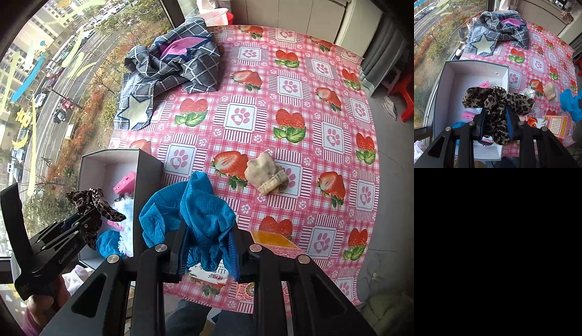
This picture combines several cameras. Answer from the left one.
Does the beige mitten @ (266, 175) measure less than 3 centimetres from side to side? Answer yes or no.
no
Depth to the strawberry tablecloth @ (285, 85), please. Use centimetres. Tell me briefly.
The camera is 34.5 centimetres from the strawberry tablecloth @ (285, 85).
